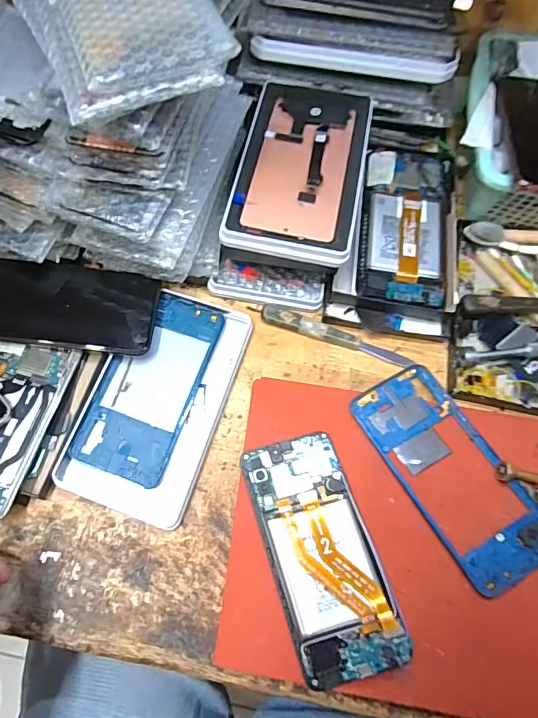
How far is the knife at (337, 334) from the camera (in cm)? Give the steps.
Edge pixels: (260, 311), (414, 362)
True size parallel to the image plane: about 13.9 cm
Size in pixels = sqrt((414 - 260)^2 + (362 - 311)^2) = 162 px
Focal length: about 460 px
Distance = focal length * true size / size in pixels = 460 * 13.9 / 162 = 39.5 cm
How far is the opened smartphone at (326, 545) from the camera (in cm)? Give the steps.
Edge pixels: (290, 439), (363, 679)
True size parallel to the image plane: about 17.2 cm
Size in pixels = sqrt((363 - 290)^2 + (679 - 439)^2) = 251 px
Distance = focal length * true size / size in pixels = 460 * 17.2 / 251 = 31.5 cm
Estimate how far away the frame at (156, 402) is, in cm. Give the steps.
Edge pixels: (186, 298), (112, 474)
True size parallel to the image plane: about 15.5 cm
Size in pixels = sqrt((186 - 112)^2 + (474 - 298)^2) = 191 px
Distance = focal length * true size / size in pixels = 460 * 15.5 / 191 = 37.3 cm
